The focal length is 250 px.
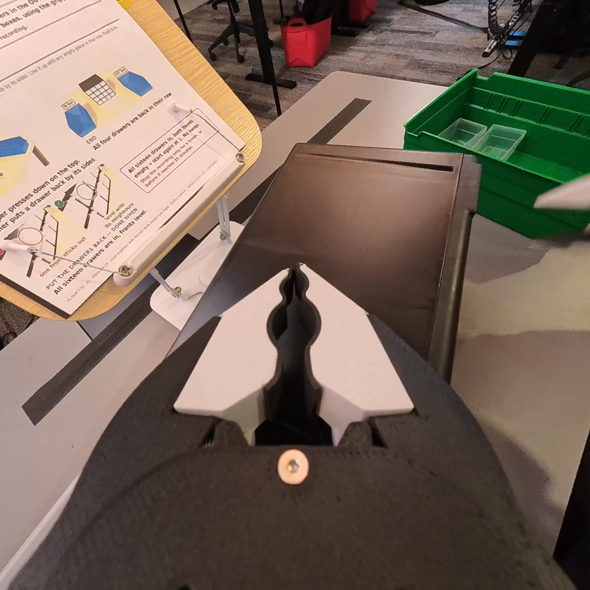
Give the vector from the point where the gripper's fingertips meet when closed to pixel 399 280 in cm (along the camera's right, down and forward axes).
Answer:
(6.4, 0.6, 0.2)

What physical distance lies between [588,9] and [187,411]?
3.112m

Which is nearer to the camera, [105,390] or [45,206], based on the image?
[45,206]

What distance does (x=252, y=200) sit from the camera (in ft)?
1.750

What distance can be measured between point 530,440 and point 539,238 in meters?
0.296

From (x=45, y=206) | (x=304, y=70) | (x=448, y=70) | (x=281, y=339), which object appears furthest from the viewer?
(x=304, y=70)

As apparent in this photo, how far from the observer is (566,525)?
0.248m

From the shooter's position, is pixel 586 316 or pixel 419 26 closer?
pixel 586 316

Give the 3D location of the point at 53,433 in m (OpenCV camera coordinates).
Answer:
(-0.353, 0.202, 0.361)

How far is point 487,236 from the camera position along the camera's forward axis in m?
0.406

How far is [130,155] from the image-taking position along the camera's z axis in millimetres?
268

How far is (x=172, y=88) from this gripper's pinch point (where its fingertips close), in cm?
30.2

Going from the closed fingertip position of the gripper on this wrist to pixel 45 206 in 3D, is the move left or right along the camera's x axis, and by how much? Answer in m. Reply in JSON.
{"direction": "left", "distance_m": 0.235}

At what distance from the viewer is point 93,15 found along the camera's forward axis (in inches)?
10.02

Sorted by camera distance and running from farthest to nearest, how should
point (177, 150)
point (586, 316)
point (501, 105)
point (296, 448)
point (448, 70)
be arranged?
point (448, 70), point (501, 105), point (586, 316), point (177, 150), point (296, 448)

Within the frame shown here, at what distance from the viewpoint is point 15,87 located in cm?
22.5

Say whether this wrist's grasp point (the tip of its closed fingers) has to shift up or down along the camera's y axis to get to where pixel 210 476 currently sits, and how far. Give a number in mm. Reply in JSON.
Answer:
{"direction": "down", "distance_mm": 50}

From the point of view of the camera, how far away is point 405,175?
19.7 cm

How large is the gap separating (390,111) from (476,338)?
1.908 feet

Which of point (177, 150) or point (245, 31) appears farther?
point (245, 31)

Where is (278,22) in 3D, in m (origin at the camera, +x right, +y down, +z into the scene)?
(-0.192, -3.180, 2.890)

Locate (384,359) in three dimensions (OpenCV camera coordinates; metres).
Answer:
(0.028, 0.020, 0.077)

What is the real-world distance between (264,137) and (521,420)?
29.09 inches

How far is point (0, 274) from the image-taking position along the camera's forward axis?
0.712ft

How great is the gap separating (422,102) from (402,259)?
0.679m

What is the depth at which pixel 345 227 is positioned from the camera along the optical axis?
0.596 ft
